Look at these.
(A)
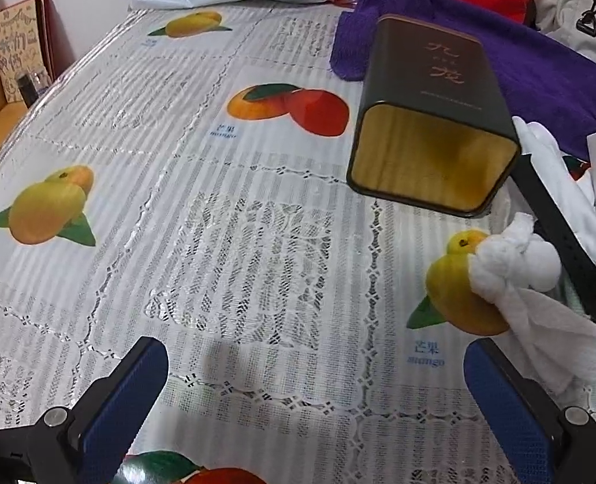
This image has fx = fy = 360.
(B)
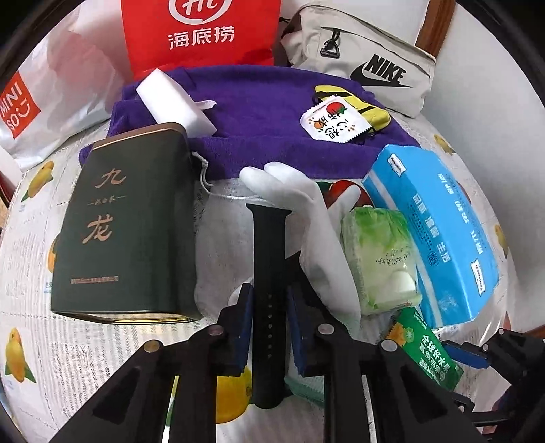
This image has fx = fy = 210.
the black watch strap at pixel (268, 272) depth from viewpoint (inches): 4.9
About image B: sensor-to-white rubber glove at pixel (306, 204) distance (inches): 5.3
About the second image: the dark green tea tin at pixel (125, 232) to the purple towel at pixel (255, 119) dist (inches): 7.7
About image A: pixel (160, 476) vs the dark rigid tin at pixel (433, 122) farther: dark rigid tin at pixel (433, 122)
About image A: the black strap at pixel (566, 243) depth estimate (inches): 6.0
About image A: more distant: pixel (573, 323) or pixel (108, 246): pixel (108, 246)
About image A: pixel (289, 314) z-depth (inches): 5.9
